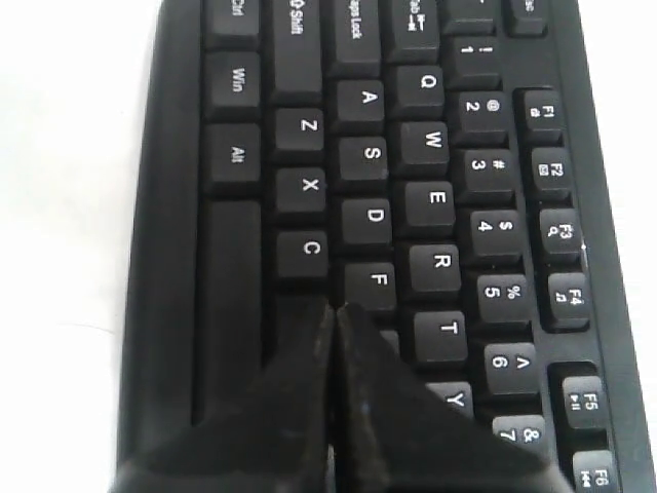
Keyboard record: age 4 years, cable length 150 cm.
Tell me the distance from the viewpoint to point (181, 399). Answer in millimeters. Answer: 134 mm
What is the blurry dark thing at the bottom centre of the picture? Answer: Probably the gripper's fingers
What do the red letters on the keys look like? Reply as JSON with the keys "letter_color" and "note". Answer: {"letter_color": "white", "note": "The letters on the keys are white, not red."}
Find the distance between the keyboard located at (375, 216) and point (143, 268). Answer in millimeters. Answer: 68 mm
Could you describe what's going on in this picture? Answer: A black keyboard with white lettering lies on a bright white surface, turned sideways so its rows run down the picture. Dark, blurry shapes that look like the gripper's fingers reach in from the bottom and cover some of the keys.
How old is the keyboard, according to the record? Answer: 4 years
